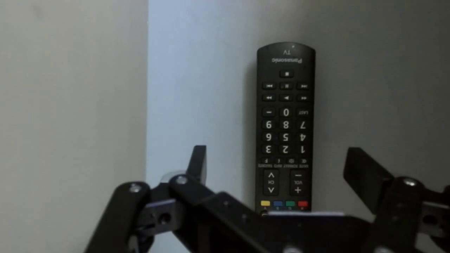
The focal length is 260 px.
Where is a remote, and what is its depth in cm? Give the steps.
Pixel: (286, 58)
Opposite edges: (256, 128), (312, 129)
Size in the image = √((312 - 256)² + (129 - 128)²) = 56 px
Actual size ≈ 4.9 cm
Depth = focal length × actual size / size in the image = 260 × 4.9 / 56 = 22.8 cm
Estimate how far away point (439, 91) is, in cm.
24.1
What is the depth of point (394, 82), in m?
0.24
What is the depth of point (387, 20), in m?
0.24
